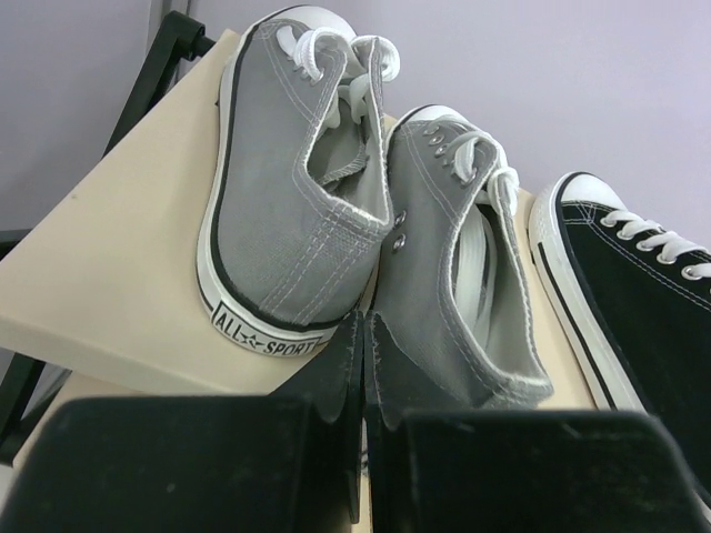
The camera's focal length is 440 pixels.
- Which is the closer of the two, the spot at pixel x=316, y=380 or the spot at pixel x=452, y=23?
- The spot at pixel x=316, y=380
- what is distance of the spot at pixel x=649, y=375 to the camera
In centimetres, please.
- 22.0cm
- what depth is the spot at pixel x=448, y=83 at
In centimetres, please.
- 42.6cm
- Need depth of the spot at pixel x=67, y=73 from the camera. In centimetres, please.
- 34.3cm
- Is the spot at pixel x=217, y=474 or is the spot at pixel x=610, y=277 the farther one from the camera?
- The spot at pixel x=610, y=277
